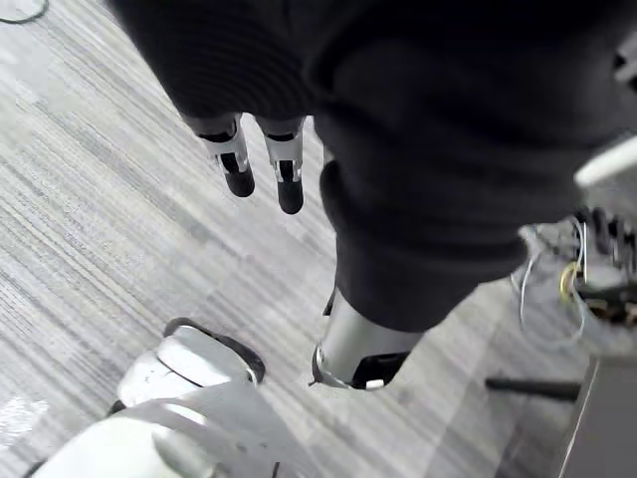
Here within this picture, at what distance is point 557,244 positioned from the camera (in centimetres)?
87.5

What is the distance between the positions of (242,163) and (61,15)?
2.835 ft

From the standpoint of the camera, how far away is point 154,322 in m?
0.560

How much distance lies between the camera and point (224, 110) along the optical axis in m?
0.088

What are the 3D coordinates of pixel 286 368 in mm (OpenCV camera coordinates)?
(-82, 236, 599)

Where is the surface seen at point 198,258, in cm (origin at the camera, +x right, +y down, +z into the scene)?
(-25.9, 1.8, 60.8)

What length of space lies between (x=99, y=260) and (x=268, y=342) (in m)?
0.348

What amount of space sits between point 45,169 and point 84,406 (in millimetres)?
438

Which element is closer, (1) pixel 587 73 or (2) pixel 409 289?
(1) pixel 587 73

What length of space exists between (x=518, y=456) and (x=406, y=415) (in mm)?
288

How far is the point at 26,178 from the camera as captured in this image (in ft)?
1.840

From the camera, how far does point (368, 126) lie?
56 millimetres

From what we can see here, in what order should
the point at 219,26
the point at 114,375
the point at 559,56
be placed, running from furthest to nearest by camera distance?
the point at 114,375 > the point at 219,26 > the point at 559,56

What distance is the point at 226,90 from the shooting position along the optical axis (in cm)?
7.9

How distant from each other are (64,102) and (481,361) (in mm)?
1066

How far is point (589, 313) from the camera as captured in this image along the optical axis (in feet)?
2.761

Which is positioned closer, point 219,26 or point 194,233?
point 219,26

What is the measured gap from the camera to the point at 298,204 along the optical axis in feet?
0.703

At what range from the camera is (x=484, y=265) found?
0.069m

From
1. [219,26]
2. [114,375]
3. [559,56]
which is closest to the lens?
[559,56]

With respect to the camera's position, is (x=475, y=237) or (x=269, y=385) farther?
(x=269, y=385)

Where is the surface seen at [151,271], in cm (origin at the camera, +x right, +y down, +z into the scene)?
(-33.6, 4.2, 58.0)

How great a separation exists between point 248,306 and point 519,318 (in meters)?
0.673
